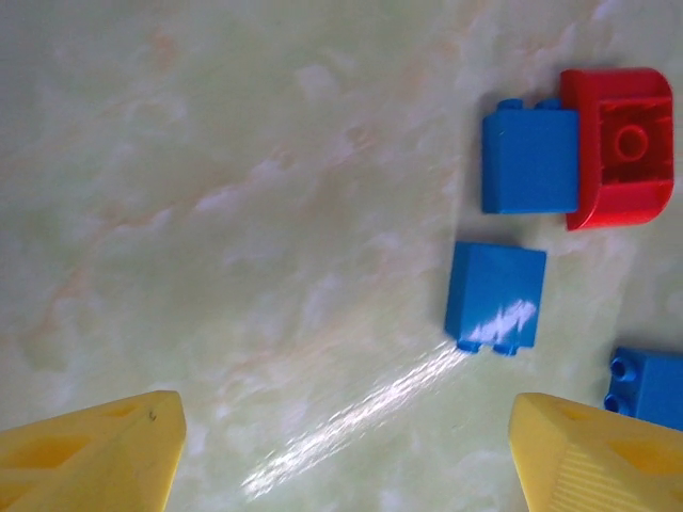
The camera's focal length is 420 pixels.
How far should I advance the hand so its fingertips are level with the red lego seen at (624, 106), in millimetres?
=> Around 93 mm.
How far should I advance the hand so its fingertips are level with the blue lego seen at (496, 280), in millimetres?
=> Around 66 mm.
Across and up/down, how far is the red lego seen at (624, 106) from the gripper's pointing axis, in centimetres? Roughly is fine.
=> Right 10 cm; up 5 cm.
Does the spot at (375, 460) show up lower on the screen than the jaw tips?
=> Yes.
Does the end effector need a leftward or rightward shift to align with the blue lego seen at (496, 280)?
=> Right.
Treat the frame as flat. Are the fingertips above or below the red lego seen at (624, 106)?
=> Below.
